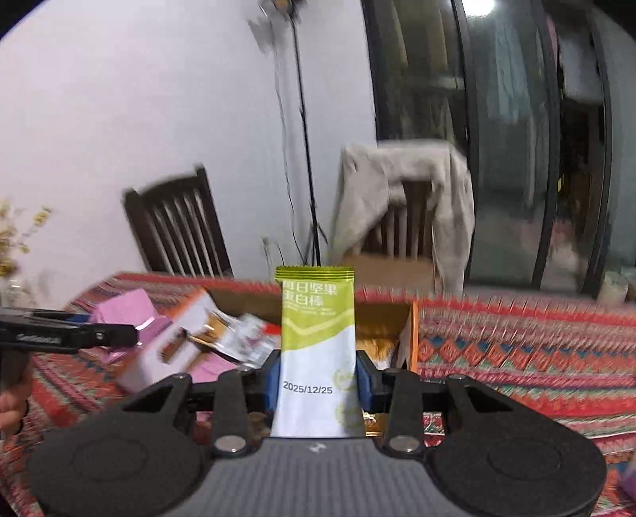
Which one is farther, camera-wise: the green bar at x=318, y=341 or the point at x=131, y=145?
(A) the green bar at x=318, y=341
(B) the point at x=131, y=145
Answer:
B
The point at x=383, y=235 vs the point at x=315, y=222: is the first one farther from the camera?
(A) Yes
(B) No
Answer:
B
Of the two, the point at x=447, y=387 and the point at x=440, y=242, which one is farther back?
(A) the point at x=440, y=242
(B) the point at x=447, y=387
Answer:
A
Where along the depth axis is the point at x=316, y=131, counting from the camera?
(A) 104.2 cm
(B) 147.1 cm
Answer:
B
